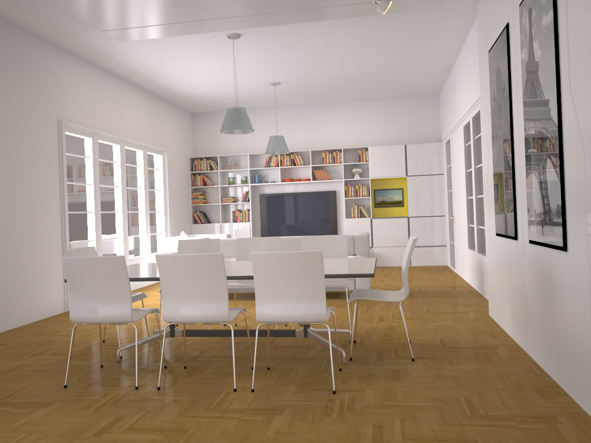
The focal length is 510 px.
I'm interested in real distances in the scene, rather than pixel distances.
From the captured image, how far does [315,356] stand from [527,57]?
9.05 ft

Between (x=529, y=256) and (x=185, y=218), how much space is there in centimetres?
809

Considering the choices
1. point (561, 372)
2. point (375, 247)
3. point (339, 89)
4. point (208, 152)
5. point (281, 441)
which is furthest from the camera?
point (208, 152)

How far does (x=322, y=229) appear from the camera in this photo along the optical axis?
428 inches

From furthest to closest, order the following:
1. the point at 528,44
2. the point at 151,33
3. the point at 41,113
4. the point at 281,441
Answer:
the point at 41,113, the point at 151,33, the point at 528,44, the point at 281,441

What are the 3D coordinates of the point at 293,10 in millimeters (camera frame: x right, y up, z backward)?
(-21, 2131, -5446)

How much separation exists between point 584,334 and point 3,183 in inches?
224

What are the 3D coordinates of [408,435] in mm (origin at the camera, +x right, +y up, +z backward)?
(584, -1159, -2634)

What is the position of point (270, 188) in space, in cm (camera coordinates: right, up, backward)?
(-55, 49, -1113)

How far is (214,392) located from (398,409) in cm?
121

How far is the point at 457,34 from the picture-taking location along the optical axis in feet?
22.7

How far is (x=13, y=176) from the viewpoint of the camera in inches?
229

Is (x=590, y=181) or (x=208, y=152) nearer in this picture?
(x=590, y=181)

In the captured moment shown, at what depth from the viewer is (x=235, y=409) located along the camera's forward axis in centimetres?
308

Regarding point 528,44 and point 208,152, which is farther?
point 208,152

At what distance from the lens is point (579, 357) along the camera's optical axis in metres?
2.92

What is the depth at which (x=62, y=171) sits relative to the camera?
6683 mm

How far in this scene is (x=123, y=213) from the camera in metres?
8.26

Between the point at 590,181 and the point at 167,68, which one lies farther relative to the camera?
the point at 167,68

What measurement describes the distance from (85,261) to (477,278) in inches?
209

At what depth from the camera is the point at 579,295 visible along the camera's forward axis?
287 centimetres

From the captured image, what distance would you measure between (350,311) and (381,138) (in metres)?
5.69

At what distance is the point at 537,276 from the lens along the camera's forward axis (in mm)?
3671
